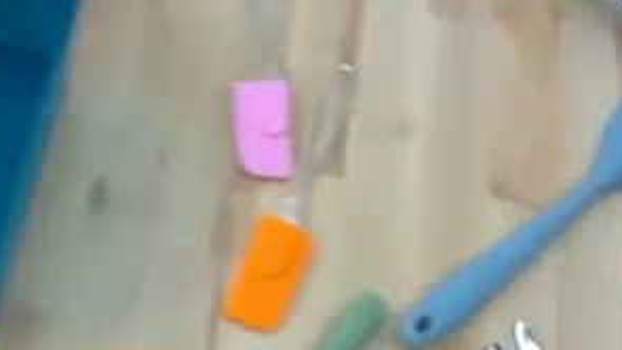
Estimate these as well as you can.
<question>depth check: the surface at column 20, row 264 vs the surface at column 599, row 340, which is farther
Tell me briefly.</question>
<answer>The surface at column 599, row 340 is farther.</answer>
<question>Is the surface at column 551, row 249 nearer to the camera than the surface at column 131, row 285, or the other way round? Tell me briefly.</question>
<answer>That would be the surface at column 131, row 285.</answer>
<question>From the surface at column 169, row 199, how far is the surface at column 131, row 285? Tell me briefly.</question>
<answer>About 52 mm.</answer>
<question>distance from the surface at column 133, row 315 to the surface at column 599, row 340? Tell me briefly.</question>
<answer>approx 257 mm</answer>
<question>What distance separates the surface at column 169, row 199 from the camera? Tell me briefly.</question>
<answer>Around 354 mm.</answer>
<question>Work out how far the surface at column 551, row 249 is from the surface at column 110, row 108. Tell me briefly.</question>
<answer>Approximately 261 mm.</answer>
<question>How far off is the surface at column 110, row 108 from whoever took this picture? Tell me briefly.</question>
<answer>Somewhere near 368 mm.</answer>
